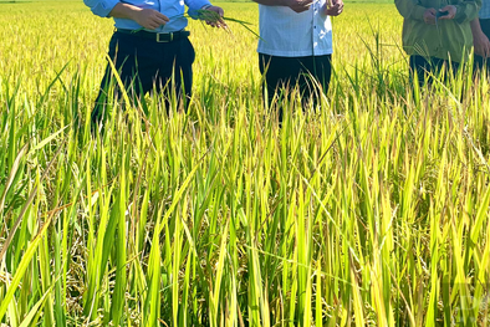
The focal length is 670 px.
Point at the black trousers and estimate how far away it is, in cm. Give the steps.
Position in the image: (146, 71)
Edge pixels: (101, 83), (194, 57)
Apparent size = √((194 - 101)² + (83 - 57)²) = 97 px
True size ≈ 42.8 cm
Depth = focal length × true size / apparent size = 670 × 42.8 / 97 = 295.6 cm
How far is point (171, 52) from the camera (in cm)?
301.7
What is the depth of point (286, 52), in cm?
305.8
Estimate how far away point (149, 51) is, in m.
2.97
